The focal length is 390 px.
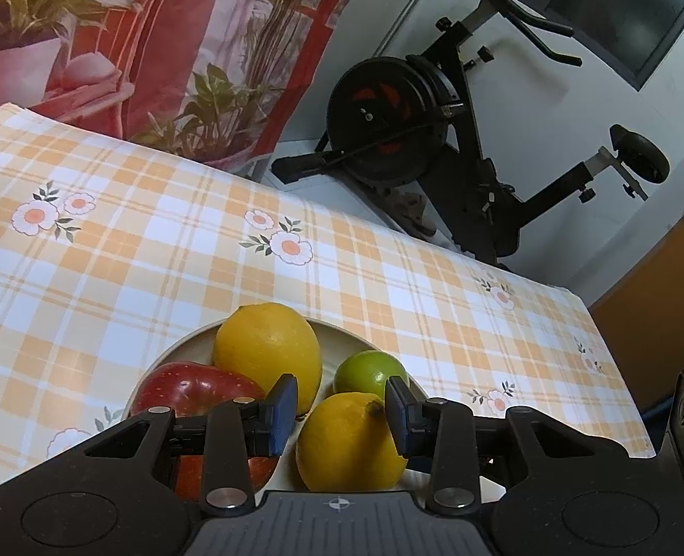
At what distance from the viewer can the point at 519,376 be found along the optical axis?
0.351 m

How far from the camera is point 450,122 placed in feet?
3.760

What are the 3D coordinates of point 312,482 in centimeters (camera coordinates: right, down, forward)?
(-1.3, 9.1, 15.5)

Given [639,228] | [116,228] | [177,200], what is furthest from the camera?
[639,228]

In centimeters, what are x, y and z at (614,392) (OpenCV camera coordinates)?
(38.7, 15.8, 43.1)

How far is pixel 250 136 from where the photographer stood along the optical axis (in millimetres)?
824

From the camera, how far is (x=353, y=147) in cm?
134.8

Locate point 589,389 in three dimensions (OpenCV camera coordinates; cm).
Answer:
(31.6, 13.8, 40.3)

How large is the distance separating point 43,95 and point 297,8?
50.4 centimetres

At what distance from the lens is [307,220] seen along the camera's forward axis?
0.362 metres

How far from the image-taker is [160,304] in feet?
0.748

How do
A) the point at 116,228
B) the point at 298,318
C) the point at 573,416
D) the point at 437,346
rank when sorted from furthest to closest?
the point at 573,416
the point at 437,346
the point at 116,228
the point at 298,318

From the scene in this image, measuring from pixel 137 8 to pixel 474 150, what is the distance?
3.283ft

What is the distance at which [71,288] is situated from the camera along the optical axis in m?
0.200

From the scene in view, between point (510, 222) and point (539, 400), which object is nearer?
point (539, 400)

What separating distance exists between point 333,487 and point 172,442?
8.6 centimetres

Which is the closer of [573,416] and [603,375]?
[573,416]

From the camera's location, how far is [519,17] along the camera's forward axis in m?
0.739

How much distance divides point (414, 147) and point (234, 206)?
1.024m

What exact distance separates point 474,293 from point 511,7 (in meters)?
0.831

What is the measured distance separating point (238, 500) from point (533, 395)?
358 millimetres

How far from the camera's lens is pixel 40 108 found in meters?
0.330

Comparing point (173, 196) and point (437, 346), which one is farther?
point (437, 346)
